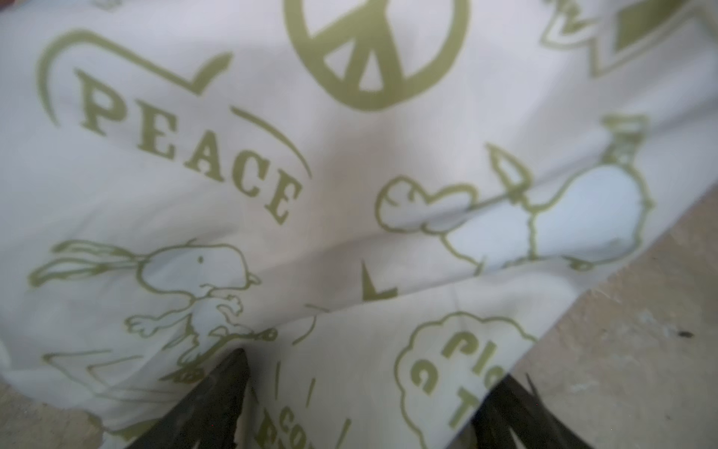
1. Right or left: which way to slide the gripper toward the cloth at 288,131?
Should be left.
